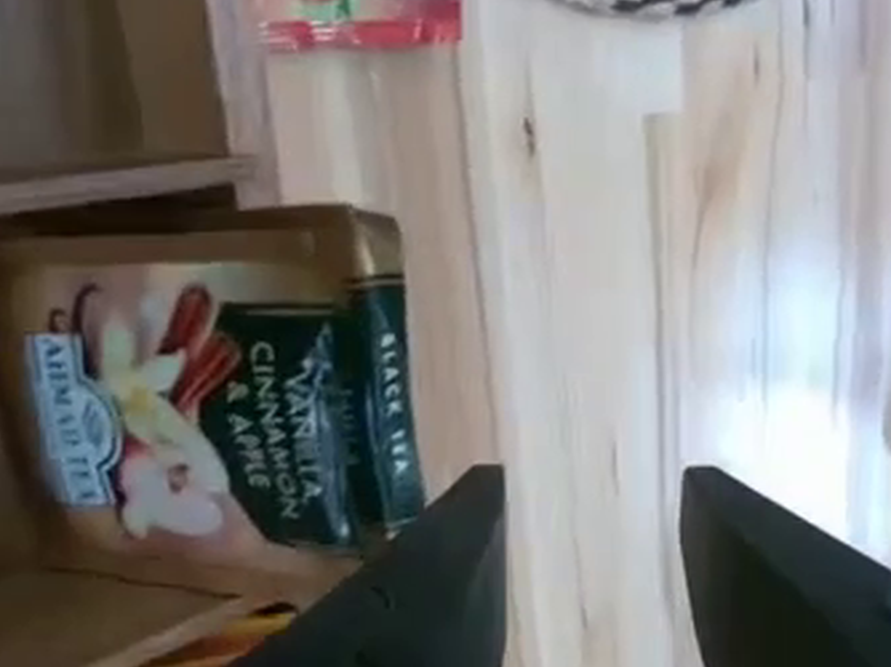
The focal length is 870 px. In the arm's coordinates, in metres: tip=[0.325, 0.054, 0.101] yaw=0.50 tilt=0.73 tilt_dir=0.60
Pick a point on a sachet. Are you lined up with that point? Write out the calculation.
Sachet: pixel (201, 412)
Where the gripper would land if lowered vertically: (414, 406)
Gap right in the picture ~ -0.023 m
Gap up in the picture ~ -0.003 m
Picture right, in the arm's axes = (cos(yaw), sin(yaw)) = (cos(0.50), sin(0.50)) = (0.878, 0.479)
Picture up, in the arm's axes = (-sin(yaw), cos(yaw)) = (-0.479, 0.878)
Move = gap right * picture right + gap up * picture up = -0.023 * (0.878, 0.479) + (-0.003) * (-0.479, 0.878) = (-0.019, -0.014) m
Target = tip + move = (0.325, 0.054) + (-0.019, -0.014) = (0.306, 0.040) m
Length of the move = sqrt((-0.019)**2 + (-0.014)**2) = 0.024 m
Lined up (within 0.02 m)? 0.024 >= 0.02, so no
